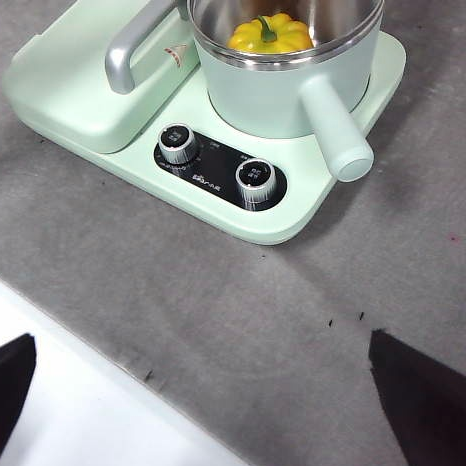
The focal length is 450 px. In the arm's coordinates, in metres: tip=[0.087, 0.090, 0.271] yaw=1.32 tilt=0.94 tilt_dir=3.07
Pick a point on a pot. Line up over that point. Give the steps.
Pot: pixel (275, 91)
Going straight down, the gripper lands at: (281, 454)
Gap right in the image ≈ 0.027 m
Gap up in the image ≈ 0.246 m
Image right, in the arm's axes = (cos(yaw), sin(yaw)) = (cos(1.32), sin(1.32)) = (0.248, 0.969)
Image up, in the arm's axes = (-sin(yaw), cos(yaw)) = (-0.969, 0.248)
Move = gap right × image right + gap up × image up = 0.027 × (0.248, 0.969) + 0.246 × (-0.969, 0.248) = (-0.232, 0.087) m
Goal = tip + move = (0.087, 0.090) + (-0.232, 0.087) = (-0.145, 0.177) m
Distance to move = √((-0.232)² + 0.087²) = 0.248 m
Lined up already (within 0.02 m)? 0.248 ≥ 0.02, so no
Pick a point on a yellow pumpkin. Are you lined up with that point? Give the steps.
Yellow pumpkin: pixel (270, 35)
Going straight down, the gripper lands at: (281, 454)
Gap right in the image ≈ 0.028 m (as if seen from straight overhead; perspective puts the point's pixel left of the landing spot)
Gap up in the image ≈ 0.318 m
Image right, in the arm's axes = (cos(yaw), sin(yaw)) = (cos(1.32), sin(1.32)) = (0.248, 0.969)
Image up, in the arm's axes = (-sin(yaw), cos(yaw)) = (-0.969, 0.248)
Move = gap right × image right + gap up × image up = 0.028 × (0.248, 0.969) + 0.318 × (-0.969, 0.248) = (-0.301, 0.106) m
Goal = tip + move = (0.087, 0.090) + (-0.301, 0.106) = (-0.214, 0.196) m
Distance to move = √((-0.301)² + 0.106²) = 0.319 m
Lined up (within 0.02 m)? 0.319 ≥ 0.02, so no
